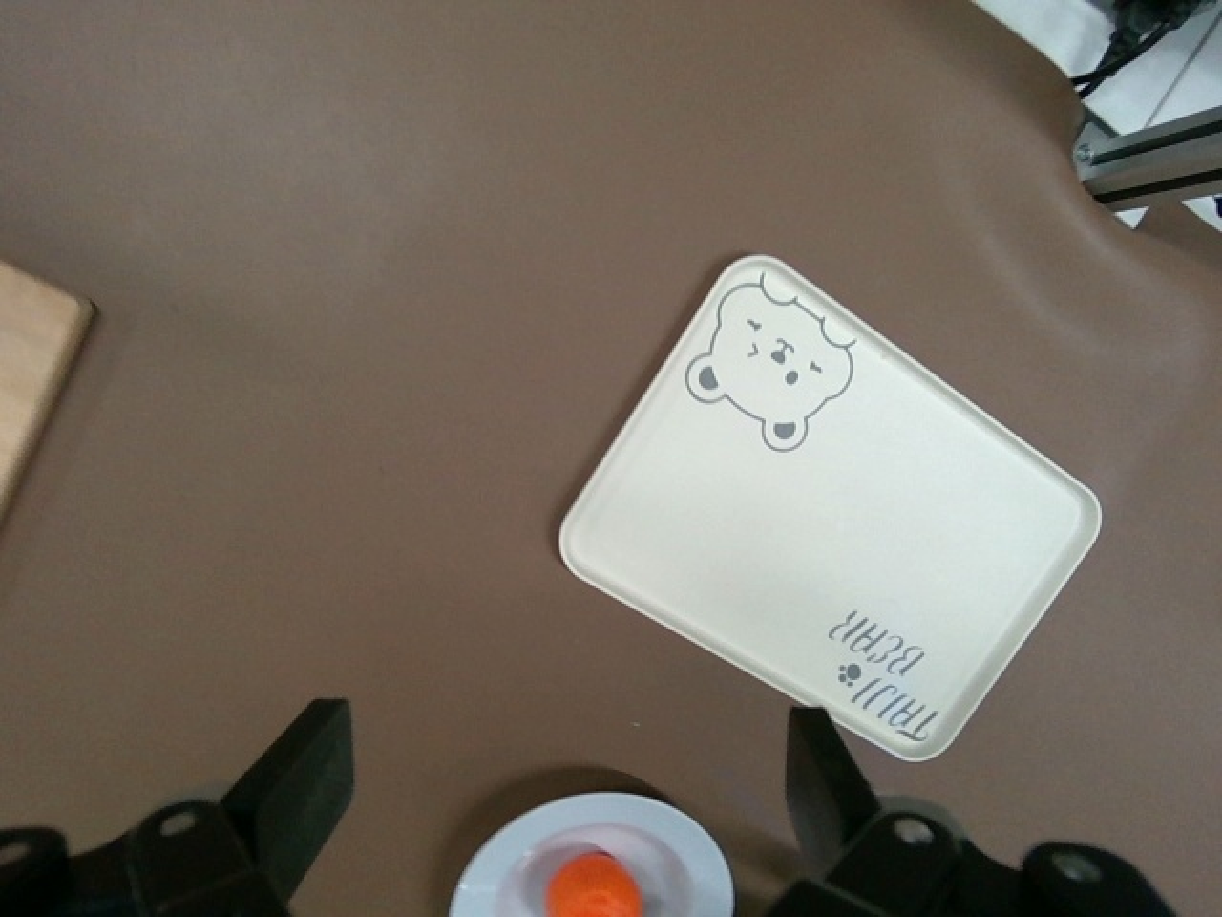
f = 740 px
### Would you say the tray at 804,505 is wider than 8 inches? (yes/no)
Yes.

